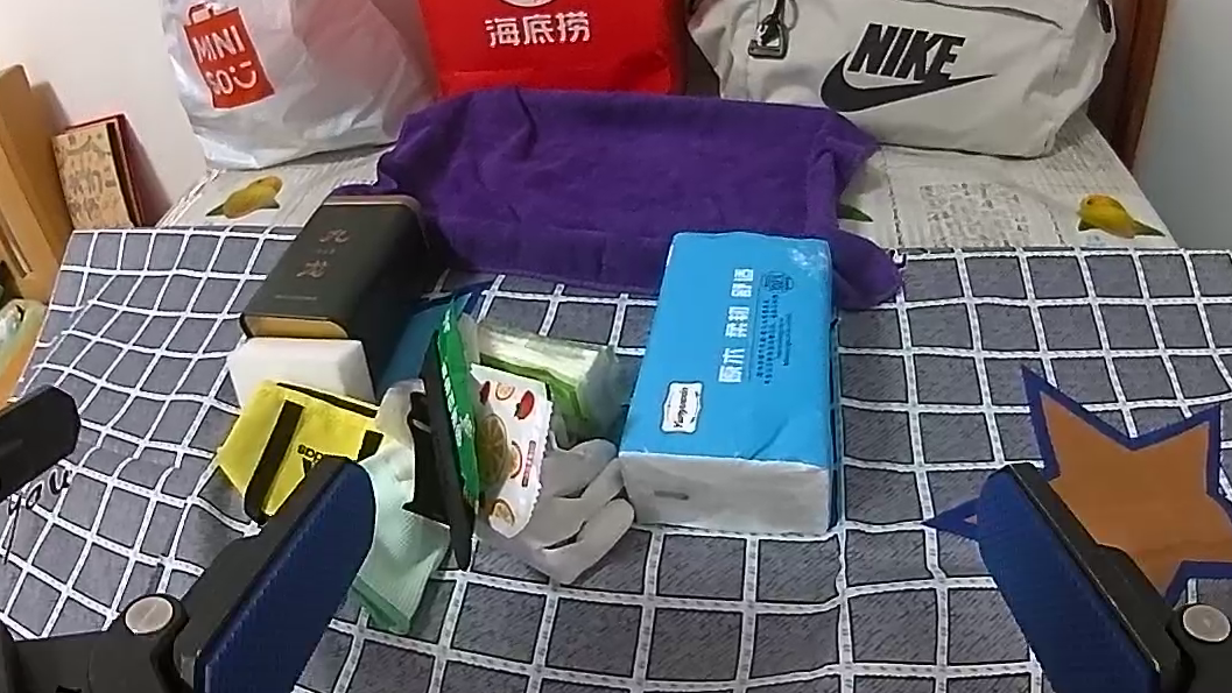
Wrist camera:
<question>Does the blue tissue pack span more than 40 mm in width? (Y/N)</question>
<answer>Y.</answer>
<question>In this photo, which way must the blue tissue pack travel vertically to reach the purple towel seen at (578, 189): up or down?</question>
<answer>Up.</answer>
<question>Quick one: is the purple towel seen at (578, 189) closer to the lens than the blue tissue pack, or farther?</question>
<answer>Farther.</answer>
